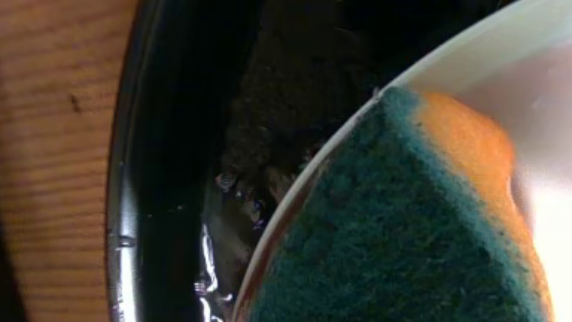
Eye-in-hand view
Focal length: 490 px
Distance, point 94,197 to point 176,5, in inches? 2.3 in
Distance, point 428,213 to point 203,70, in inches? 2.1 in
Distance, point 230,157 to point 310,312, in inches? 1.8 in
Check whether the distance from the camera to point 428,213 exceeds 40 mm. yes
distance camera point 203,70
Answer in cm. 10.3 cm
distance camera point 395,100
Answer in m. 0.082 m
